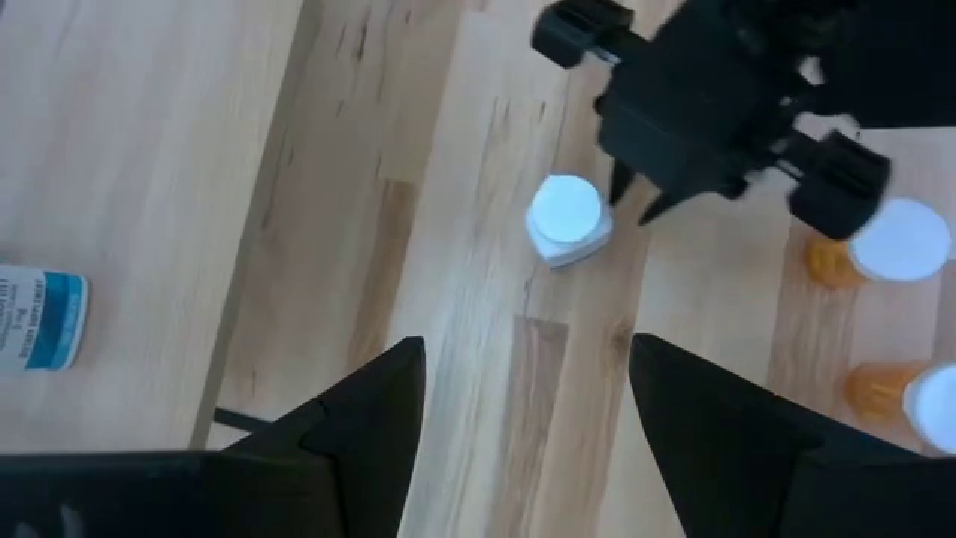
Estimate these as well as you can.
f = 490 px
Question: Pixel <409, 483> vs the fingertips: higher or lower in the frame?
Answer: Lower

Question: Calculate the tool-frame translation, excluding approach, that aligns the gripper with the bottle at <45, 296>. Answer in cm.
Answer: 21.5 centimeters to the left, 3.0 centimeters down

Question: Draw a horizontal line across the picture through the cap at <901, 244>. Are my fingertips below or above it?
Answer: Below

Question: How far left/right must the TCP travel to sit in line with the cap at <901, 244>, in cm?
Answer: 21.0 centimeters to the right

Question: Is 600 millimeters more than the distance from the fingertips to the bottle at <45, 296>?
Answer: Yes

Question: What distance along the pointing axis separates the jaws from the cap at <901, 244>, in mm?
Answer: 147 millimeters

